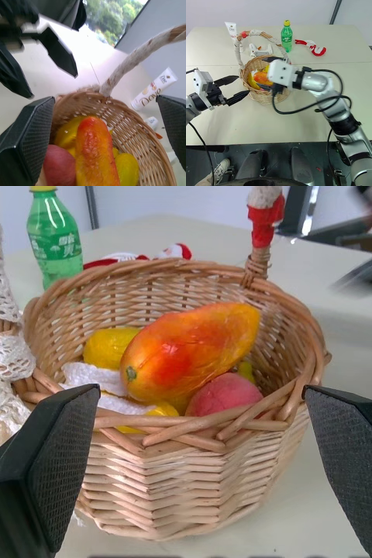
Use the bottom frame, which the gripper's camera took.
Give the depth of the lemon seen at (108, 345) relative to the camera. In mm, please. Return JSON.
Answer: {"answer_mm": 265}
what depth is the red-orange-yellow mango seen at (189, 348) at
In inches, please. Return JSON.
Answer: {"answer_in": 7.6}
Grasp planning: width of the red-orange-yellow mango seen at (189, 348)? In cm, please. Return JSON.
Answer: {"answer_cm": 5.4}
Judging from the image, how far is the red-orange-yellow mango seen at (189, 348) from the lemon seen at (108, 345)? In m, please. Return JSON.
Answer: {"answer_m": 0.099}
